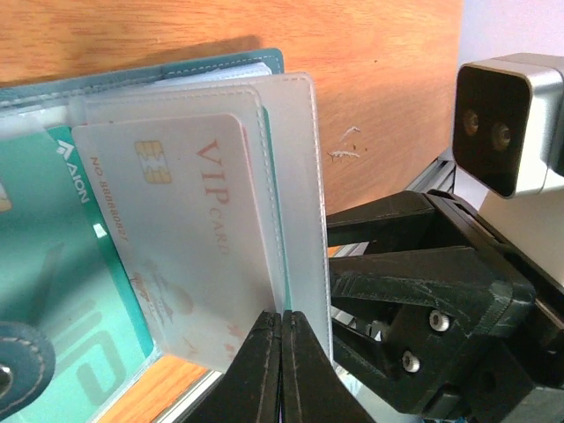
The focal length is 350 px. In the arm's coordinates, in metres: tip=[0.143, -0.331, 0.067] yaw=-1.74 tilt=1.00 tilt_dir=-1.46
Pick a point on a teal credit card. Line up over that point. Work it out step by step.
Teal credit card: at (65, 285)
Spot straight below the gripper: (240, 315)
Offset right in the image ≈ -0.031 m
Offset up in the image ≈ 0.012 m
Image right, in the arm's axes = (cos(yaw), sin(yaw)) = (cos(-1.74), sin(-1.74)) = (-0.168, -0.986)
Image up, in the arm's axes = (-sin(yaw), cos(yaw)) = (0.986, -0.168)
Move = offset right * image right + offset up * image up = -0.031 * (-0.168, -0.986) + 0.012 * (0.986, -0.168) = (0.017, 0.029) m
New position = tip + move = (0.143, -0.331) + (0.017, 0.029) = (0.160, -0.302) m
Length of the move = sqrt(0.017^2 + 0.029^2) = 0.034 m
Lined up to begin with (within 0.02 m)? 0.034 >= 0.02, so no
